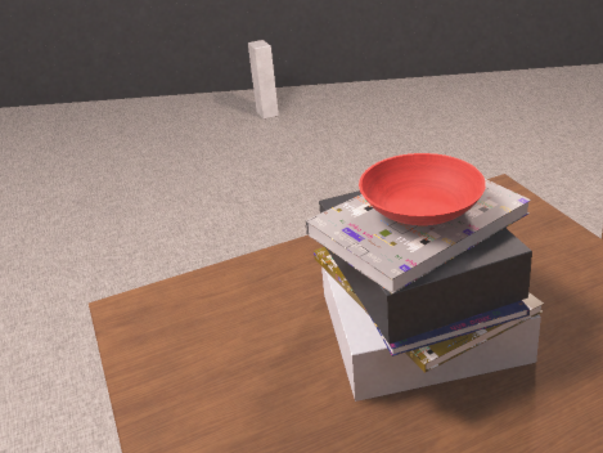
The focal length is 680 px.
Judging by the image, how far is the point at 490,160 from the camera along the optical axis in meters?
2.835

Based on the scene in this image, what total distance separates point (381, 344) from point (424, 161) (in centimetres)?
22.1

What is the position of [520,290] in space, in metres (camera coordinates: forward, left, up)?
(0.738, -0.240, -0.070)

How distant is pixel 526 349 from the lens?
2.558 feet

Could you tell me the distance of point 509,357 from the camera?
2.565ft

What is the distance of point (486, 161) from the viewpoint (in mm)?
2829

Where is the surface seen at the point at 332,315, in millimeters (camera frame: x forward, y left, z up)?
(877, -41, -112)

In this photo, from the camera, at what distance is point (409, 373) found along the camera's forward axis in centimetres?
76.9

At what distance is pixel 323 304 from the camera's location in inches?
36.35

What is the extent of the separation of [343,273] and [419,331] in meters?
0.132

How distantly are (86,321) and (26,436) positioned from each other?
434 mm

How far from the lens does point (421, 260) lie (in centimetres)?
68.8

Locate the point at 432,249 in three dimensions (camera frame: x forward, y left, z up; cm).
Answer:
(70.3, -13.7, -2.4)

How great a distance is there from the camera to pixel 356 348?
2.453ft

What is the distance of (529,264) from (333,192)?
2019 millimetres

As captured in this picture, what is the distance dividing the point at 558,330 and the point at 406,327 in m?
0.245

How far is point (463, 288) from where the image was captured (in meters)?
0.708

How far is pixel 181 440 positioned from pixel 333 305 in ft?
0.736
